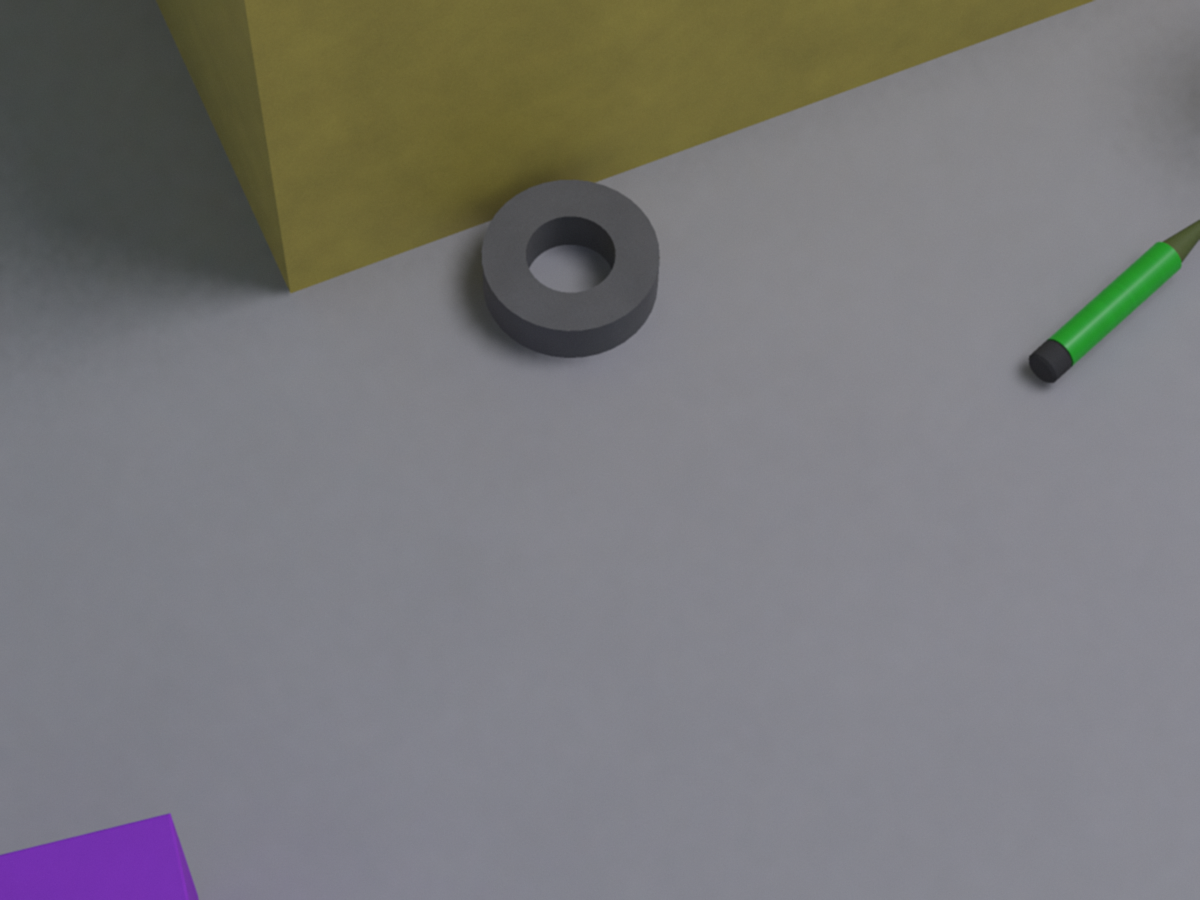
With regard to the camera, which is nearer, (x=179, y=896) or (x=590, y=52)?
(x=179, y=896)

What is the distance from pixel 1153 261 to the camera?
1.001 m

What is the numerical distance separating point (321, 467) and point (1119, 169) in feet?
1.037

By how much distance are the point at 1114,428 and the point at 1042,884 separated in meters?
0.173

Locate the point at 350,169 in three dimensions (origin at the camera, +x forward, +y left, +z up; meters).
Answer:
(0.954, 0.085, 0.096)

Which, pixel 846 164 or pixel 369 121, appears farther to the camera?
pixel 846 164

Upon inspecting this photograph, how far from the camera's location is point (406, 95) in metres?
0.931

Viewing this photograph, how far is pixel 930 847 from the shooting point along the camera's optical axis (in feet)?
2.981

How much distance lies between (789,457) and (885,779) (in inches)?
4.85

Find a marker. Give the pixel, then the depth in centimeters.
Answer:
(1112, 305), 99.2 centimeters

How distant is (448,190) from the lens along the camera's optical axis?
39.01 inches

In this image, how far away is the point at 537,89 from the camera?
3.153 feet

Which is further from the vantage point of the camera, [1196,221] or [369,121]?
[1196,221]

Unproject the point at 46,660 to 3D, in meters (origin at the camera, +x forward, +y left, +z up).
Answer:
(0.935, 0.185, -0.070)

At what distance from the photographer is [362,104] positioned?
0.925m

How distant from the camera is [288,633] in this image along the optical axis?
3.087ft

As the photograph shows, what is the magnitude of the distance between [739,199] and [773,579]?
15.5 cm

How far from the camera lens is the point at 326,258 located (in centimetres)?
99.4
